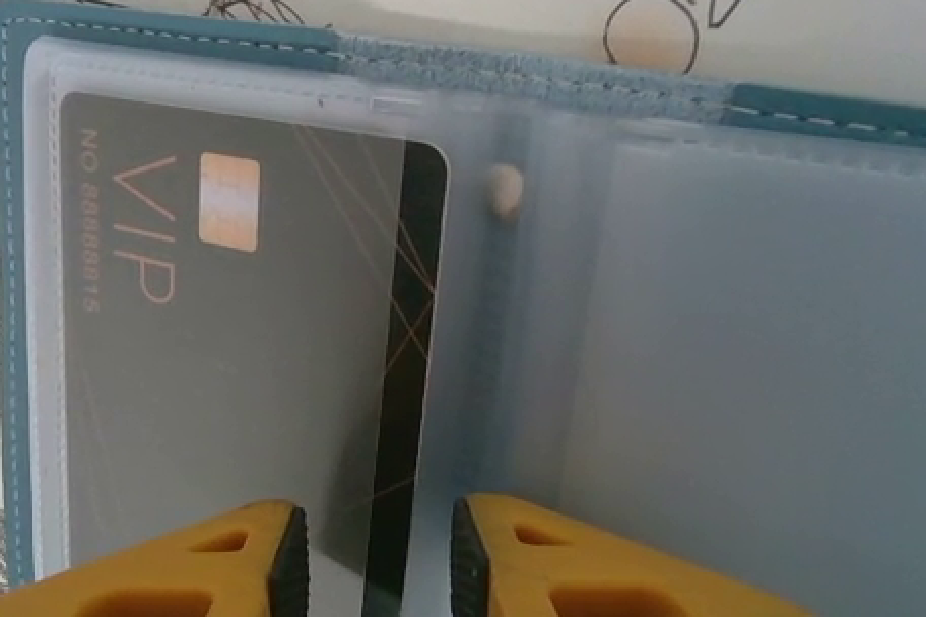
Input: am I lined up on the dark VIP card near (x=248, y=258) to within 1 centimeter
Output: No.
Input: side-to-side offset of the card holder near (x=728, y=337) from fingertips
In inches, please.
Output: Estimate: 1.3 inches to the right.
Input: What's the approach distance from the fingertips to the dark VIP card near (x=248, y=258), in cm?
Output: 2.8 centimeters.
